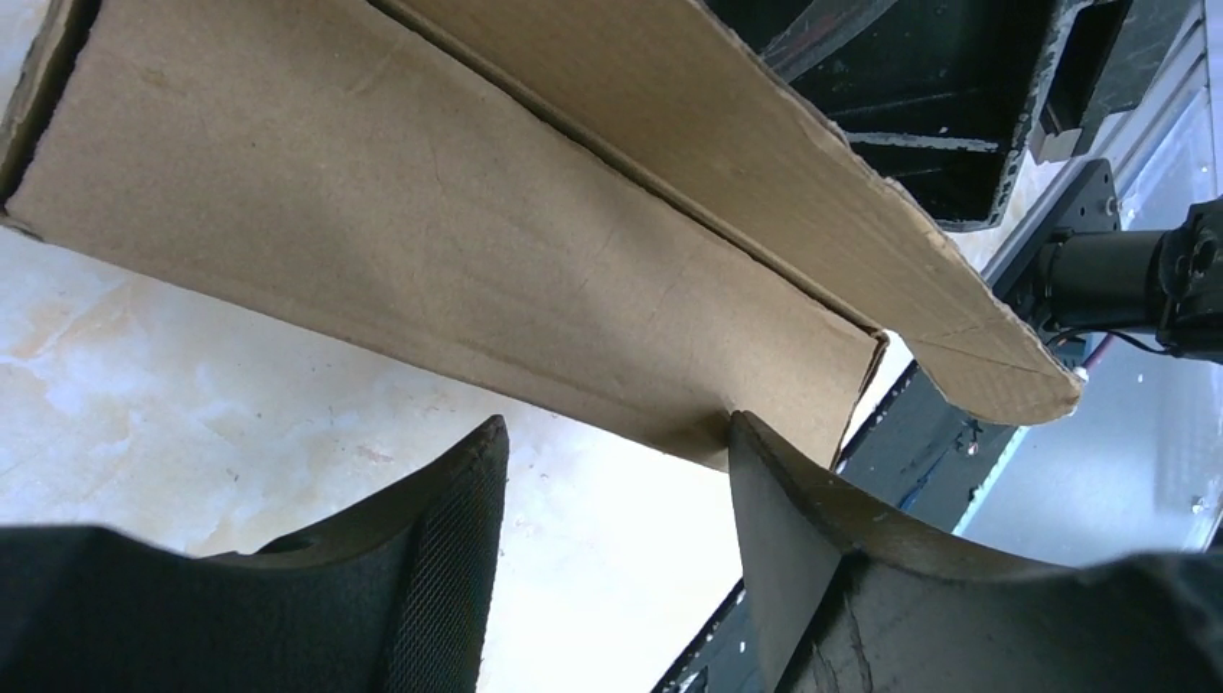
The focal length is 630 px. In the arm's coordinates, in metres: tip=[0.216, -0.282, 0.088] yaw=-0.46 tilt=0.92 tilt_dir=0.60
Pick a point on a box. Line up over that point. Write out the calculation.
Box: pixel (519, 188)
Going straight down, the gripper lands at: (621, 427)
Gap right in the picture ~ -0.033 m
Gap up in the picture ~ 0.051 m
Picture right, in the arm's axes = (cos(yaw), sin(yaw)) = (cos(-0.46), sin(-0.46)) = (0.896, -0.444)
Picture up, in the arm's axes = (-sin(yaw), cos(yaw)) = (0.444, 0.896)
Move = gap right * picture right + gap up * picture up = -0.033 * (0.896, -0.444) + 0.051 * (0.444, 0.896) = (-0.007, 0.060) m
Target = tip + move = (0.216, -0.282) + (-0.007, 0.060) = (0.209, -0.222) m
Length of the move = sqrt((-0.007)**2 + 0.060**2) = 0.060 m
Lined up already (within 0.02 m)? 0.060 >= 0.02, so no
